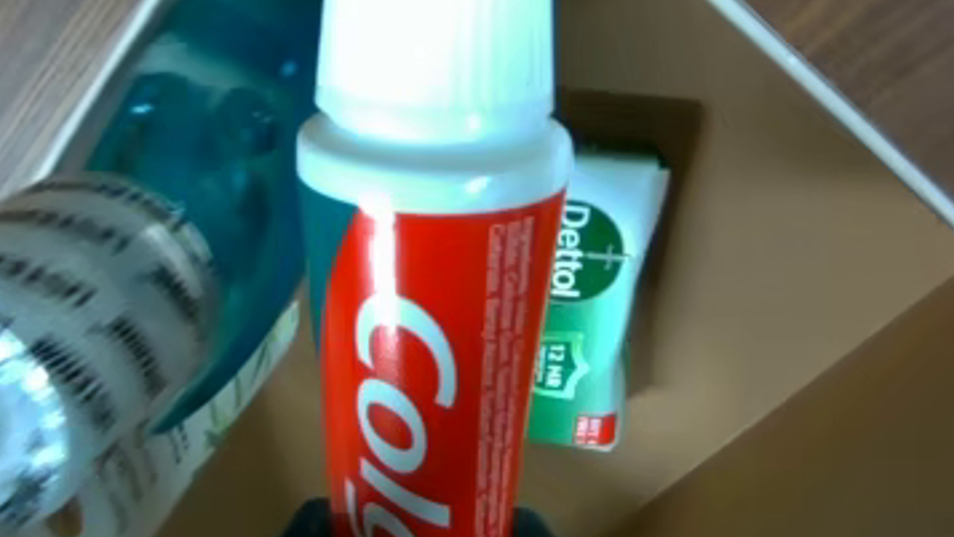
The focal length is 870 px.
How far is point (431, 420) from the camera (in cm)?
6.9
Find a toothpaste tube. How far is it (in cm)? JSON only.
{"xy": [434, 156], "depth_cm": 6.2}
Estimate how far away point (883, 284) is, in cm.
23.9
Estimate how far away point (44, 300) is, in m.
0.088
